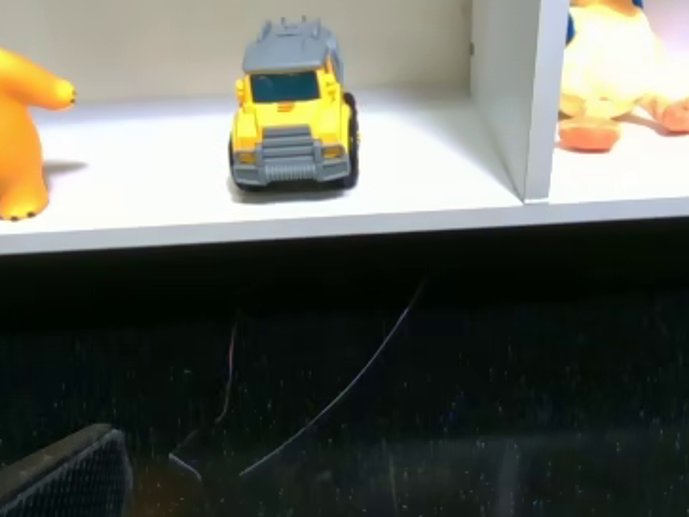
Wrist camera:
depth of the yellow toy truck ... 28 cm
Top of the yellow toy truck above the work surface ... 16 cm
